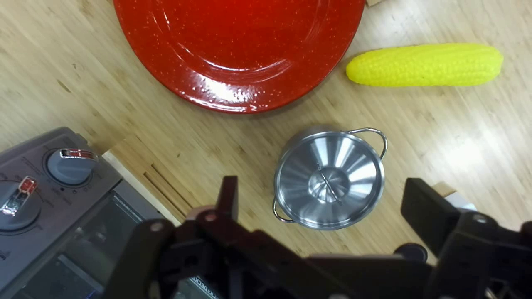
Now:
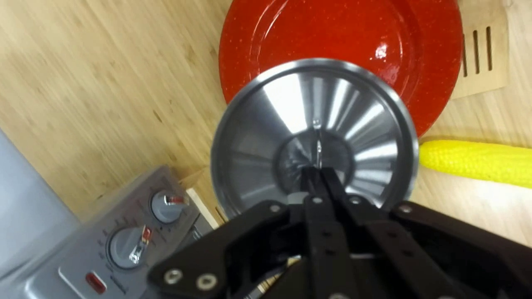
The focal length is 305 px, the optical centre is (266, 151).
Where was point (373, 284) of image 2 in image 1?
on the gripper
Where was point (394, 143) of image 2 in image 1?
out of view
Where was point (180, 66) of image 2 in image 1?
[76, 21]
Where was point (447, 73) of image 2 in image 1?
out of view
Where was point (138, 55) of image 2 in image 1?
[27, 16]
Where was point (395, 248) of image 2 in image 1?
on the gripper
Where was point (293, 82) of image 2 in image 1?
out of view
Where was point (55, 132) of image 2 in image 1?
out of view
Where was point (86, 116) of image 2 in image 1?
out of view
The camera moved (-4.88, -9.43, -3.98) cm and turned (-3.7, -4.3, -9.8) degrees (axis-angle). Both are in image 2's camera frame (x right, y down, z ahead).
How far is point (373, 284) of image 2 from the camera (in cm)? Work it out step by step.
In image 1: it moves with the camera, so can't triangulate
Depth by eye ≈ 8.5 cm
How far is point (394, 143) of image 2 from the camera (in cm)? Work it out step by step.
In image 1: out of view, so can't triangulate
Depth by eye ≈ 18.1 cm
